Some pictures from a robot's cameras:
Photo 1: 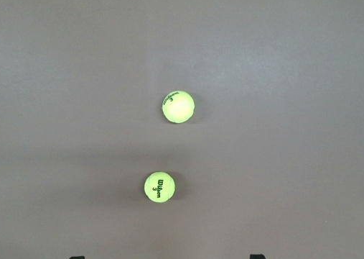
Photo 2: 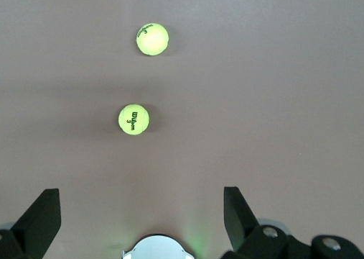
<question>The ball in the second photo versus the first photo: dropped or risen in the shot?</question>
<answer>risen</answer>
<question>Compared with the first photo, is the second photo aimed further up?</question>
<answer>no</answer>
